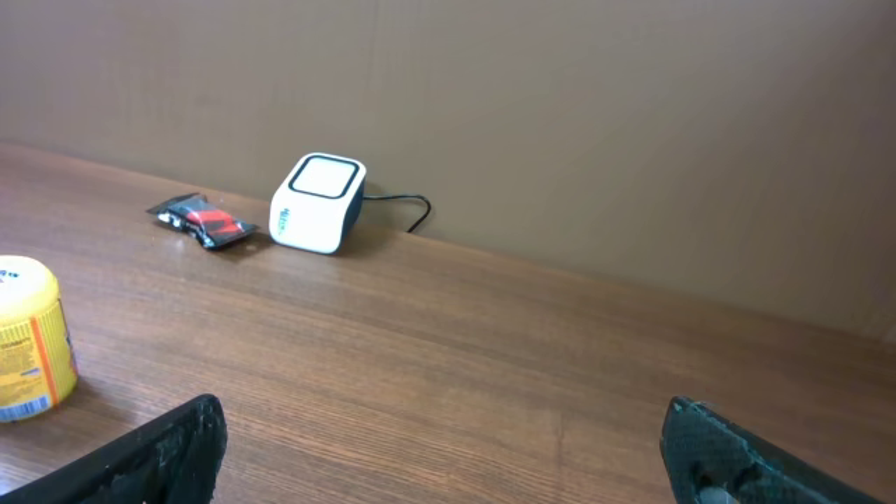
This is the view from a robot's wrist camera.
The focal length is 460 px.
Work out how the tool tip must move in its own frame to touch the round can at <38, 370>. Left by 25.0 centimeters, down by 11.1 centimeters, forward by 14.8 centimeters
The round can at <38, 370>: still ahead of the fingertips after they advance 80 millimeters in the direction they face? Yes
